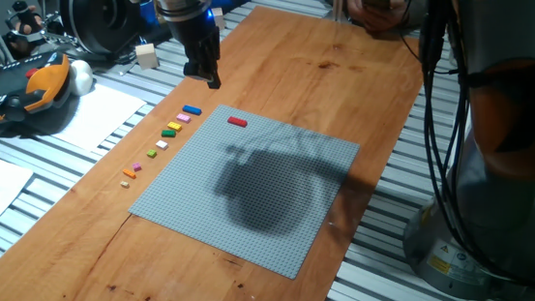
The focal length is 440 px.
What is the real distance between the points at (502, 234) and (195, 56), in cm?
55.7
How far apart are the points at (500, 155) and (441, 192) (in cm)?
20.5
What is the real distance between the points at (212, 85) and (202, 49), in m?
0.08
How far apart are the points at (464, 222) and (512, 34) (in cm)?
31.2
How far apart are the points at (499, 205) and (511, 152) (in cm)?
18.2
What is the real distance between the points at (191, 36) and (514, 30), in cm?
46.3
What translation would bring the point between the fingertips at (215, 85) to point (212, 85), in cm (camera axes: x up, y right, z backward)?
-0.5, -0.2, 2.5
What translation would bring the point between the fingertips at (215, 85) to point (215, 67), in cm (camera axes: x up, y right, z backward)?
2.9, 0.3, 2.4
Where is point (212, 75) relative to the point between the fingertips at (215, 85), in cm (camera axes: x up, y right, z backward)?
0.9, 0.0, 4.4
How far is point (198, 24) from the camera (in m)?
0.70
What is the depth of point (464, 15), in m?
0.49
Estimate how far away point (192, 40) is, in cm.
72.1
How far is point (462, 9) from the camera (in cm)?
49.0
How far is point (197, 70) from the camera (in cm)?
74.9
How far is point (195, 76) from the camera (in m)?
0.77
